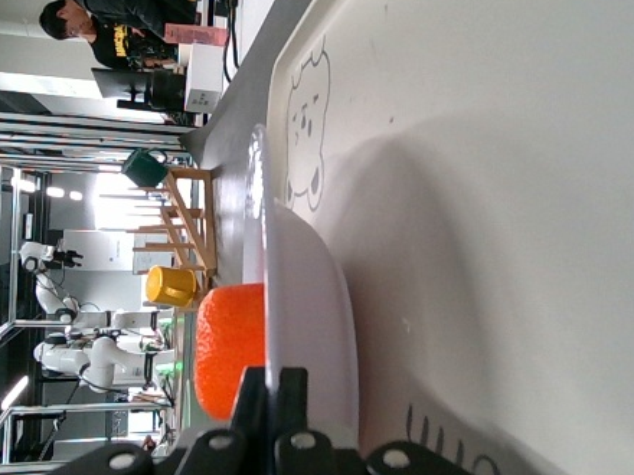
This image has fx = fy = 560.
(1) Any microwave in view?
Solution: No
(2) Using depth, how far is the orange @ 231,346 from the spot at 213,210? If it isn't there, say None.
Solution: 32.8 inches
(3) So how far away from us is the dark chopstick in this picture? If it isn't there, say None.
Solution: None
